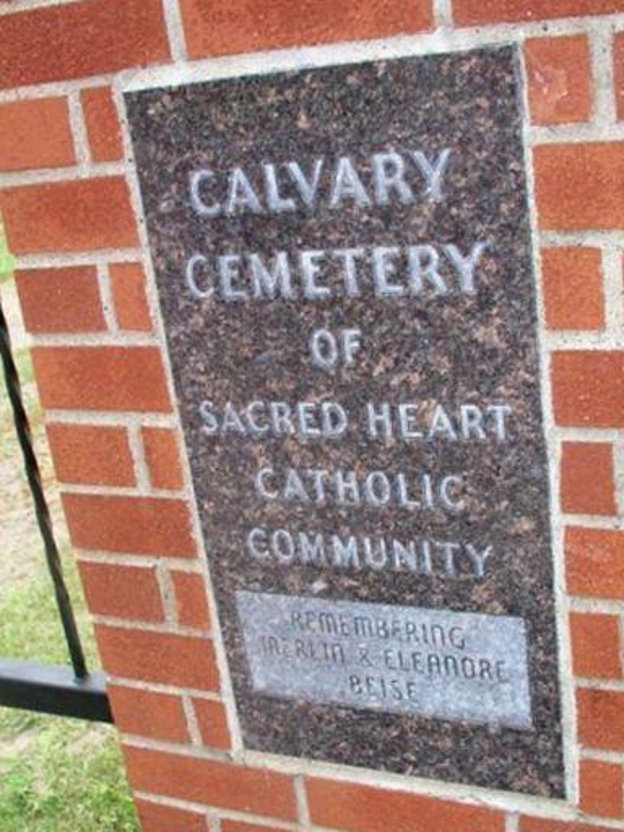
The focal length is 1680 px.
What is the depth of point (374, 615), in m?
1.597
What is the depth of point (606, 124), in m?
1.359
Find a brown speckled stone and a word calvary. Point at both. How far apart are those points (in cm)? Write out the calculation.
Brown speckled stone: pixel (381, 372), depth ≈ 149.7 cm
Word calvary: pixel (319, 184), depth ≈ 145.8 cm
Difference in the image plane ≈ 17.2 cm
Depth difference = 149.7 - 145.8 = 3.9 cm
Straight-line distance = √(difference in the image plane² + depth difference²) = √(17.2² + 3.9²) = 17.6 cm
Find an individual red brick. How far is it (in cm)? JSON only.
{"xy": [212, 782], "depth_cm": 177.0}
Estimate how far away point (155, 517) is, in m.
1.660
